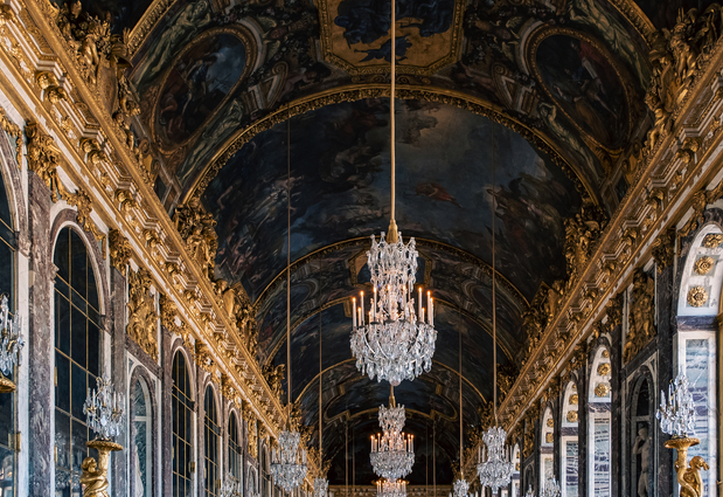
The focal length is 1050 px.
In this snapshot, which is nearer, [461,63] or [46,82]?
[46,82]

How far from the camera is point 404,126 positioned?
24529mm

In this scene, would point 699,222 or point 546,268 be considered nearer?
point 699,222

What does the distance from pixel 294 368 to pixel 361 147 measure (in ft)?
57.9

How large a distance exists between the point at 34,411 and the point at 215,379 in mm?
13843

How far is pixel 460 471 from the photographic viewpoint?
4684 centimetres

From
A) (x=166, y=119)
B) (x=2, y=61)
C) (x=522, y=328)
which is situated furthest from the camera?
(x=522, y=328)

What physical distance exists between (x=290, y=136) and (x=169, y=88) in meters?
5.44

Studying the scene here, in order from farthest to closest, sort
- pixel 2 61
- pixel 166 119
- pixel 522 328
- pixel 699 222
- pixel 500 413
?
pixel 500 413, pixel 522 328, pixel 166 119, pixel 699 222, pixel 2 61

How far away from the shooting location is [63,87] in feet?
44.3

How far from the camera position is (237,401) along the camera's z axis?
2964 cm

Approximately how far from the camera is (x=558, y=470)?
2621 centimetres

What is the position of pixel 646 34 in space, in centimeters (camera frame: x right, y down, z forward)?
(429, -321, 1587)

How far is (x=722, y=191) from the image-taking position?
45.1 feet

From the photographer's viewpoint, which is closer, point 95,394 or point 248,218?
point 95,394

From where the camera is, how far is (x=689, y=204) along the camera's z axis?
15240mm

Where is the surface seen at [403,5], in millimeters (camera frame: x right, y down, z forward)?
(773, -4443, 19440)

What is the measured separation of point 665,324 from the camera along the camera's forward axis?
638 inches

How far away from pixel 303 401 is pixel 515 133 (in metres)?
25.1

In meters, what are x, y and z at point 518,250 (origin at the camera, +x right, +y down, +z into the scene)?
(4.17, 0.06, 27.95)

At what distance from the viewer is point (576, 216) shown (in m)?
22.1

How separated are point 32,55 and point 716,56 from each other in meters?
8.41

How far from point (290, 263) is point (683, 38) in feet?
57.4
